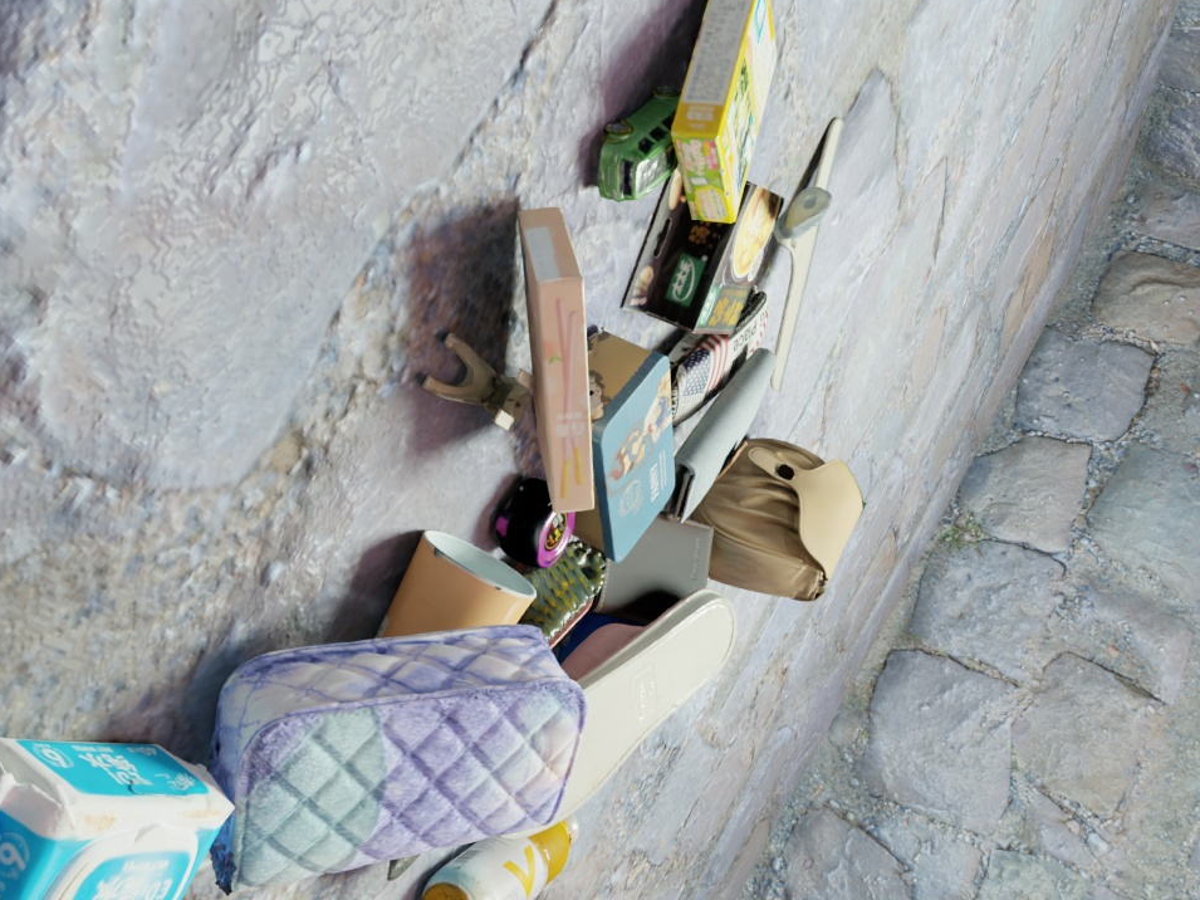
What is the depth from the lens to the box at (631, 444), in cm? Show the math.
Opposite edges: (635, 344), (620, 561)
Physical size across the view ~ 15.6 cm
Apparent size = sqrt((635 - 620)**2 + (561 - 344)**2) = 218 px
Focal length ~ 1150 px
Distance from the camera = focal length * physical size / apparent size = 1150 * 15.6 / 218 = 82.3 cm
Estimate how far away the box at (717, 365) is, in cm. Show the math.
Opposite edges: (765, 292), (671, 399)
Physical size across the view ~ 11.5 cm
Apparent size = sqrt((765 - 671)**2 + (399 - 292)**2) = 142 px
Distance from the camera = focal length * physical size / apparent size = 1150 * 11.5 / 142 = 93.1 cm
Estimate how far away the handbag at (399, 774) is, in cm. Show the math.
Opposite edges: (212, 769), (586, 716)
Physical size across the view ~ 20.5 cm
Apparent size = sqrt((586 - 212)**2 + (769 - 716)**2) = 378 px
Distance from the camera = focal length * physical size / apparent size = 1150 * 20.5 / 378 = 62.4 cm
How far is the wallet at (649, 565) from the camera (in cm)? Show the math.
Opposite edges: (607, 571), (708, 571)
Physical size across the view ~ 8.4 cm
Apparent size = 708 - 607 = 101 px
Distance from the camera = focal length * physical size / apparent size = 1150 * 8.4 / 101 = 95.6 cm
